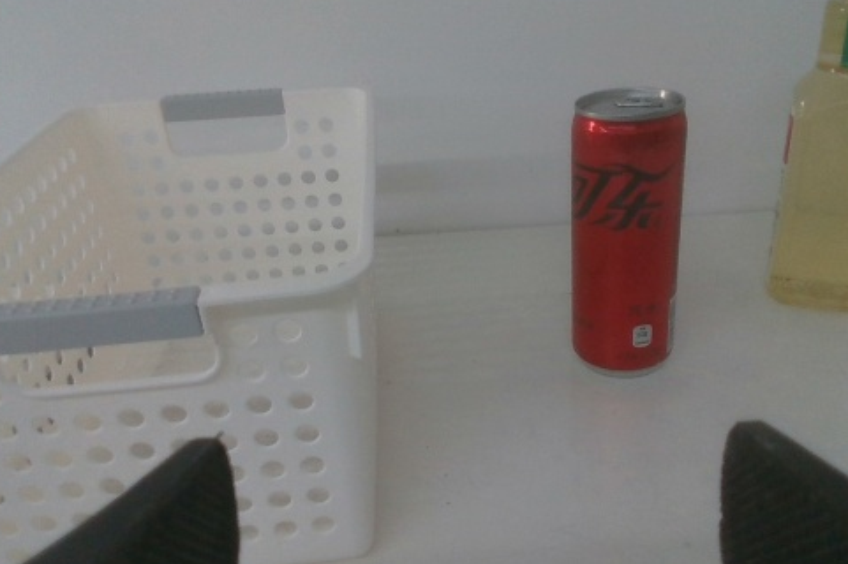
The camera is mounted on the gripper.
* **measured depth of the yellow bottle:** 44.5 cm
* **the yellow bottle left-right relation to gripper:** right
